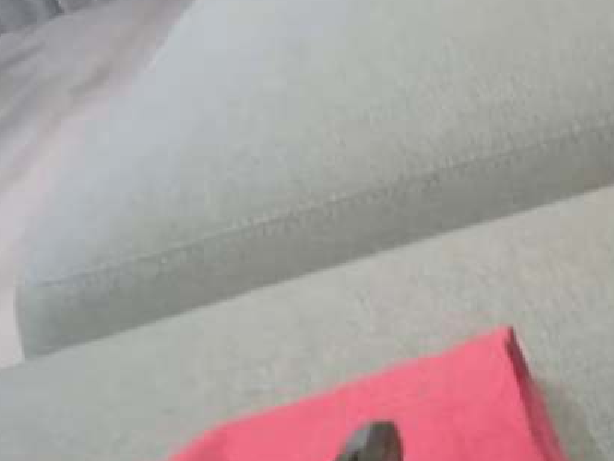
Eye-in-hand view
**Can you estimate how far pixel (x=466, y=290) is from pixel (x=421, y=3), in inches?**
roughly 14.8 in

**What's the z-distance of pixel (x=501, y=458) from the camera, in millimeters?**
Around 134 mm.

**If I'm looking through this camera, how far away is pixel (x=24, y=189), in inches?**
71.9 in or so.

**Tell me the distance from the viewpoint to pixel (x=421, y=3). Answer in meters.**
It's 0.570 m away.

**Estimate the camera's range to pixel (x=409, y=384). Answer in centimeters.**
It's about 16.5 cm away.

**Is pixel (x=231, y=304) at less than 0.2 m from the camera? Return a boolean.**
false

